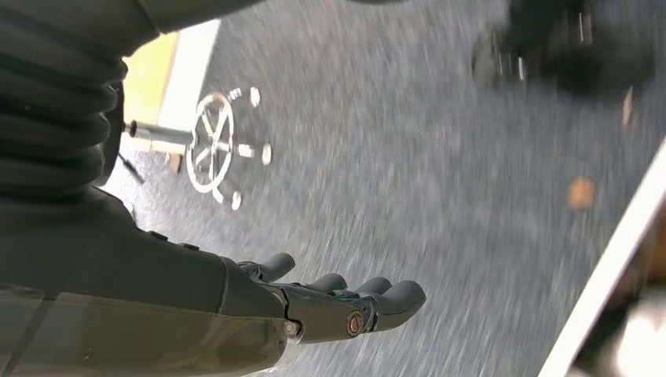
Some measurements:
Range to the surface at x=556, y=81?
Approximately 17.0 inches.
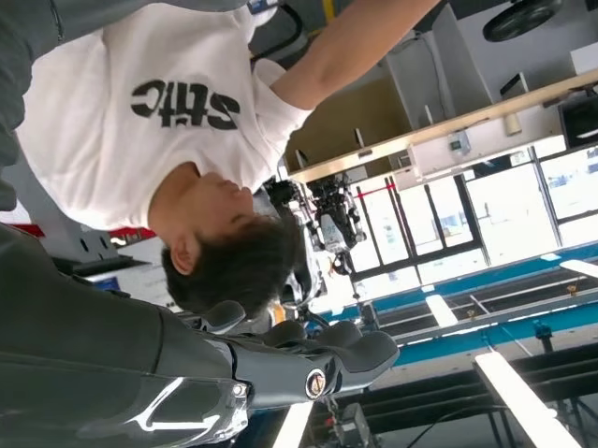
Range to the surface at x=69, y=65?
Approximately 20.8 inches.
